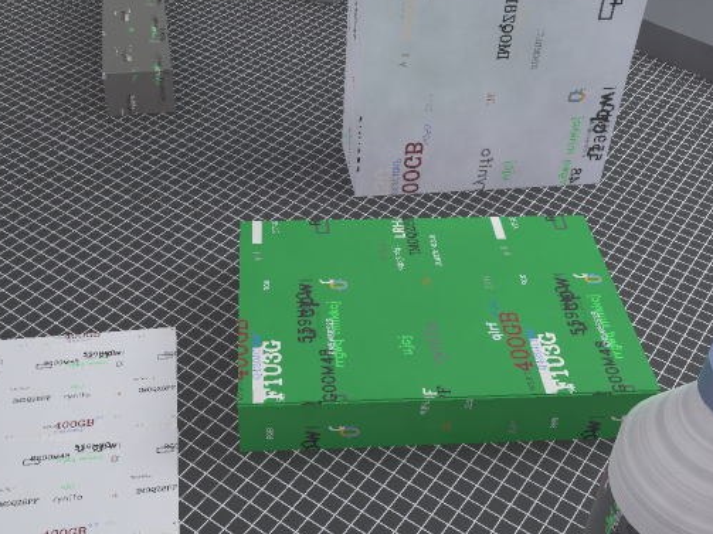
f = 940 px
**Question:** checking depth order, the bottle located at <699, 490> or the point at <33, 337> nearer the camera? Answer in a sentence.
**Answer:** The bottle located at <699, 490> is nearer the lens.

**Question:** What is the distance between the camera and the box located at <135, 41>? Measure in centimeters. Tell me briefly.
**Answer:** Estimated at 68.9 cm.

**Question:** Is the point at <617, 230> less than 99 cm from the camera?
**Answer:** yes

**Question:** Work out how far the point at <169, 200> is from the camera's viewpoint. Measure in centimeters. Tell me briefly.
**Answer:** About 60.3 cm from the camera.

**Question:** Quick one: depth of the point at <380, 92>? Measure in centimeters. Tell me briefly.
**Answer:** 56.5 cm from the camera.

**Question:** Estimate depth: the point at <362, 7>. Measure in centimeters. Tell me briefly.
**Answer:** Roughly 53.9 cm.

**Question:** How much distance separates the camera from the point at <401, 23>? Measure in centimeters. Tell me briefly.
**Answer:** 53.7 cm from the camera.

**Question:** How far is the box located at <135, 41> to the point at <513, 26>? Measure in centimeters. Tell me briefly.
**Answer:** 29.3 cm or so.

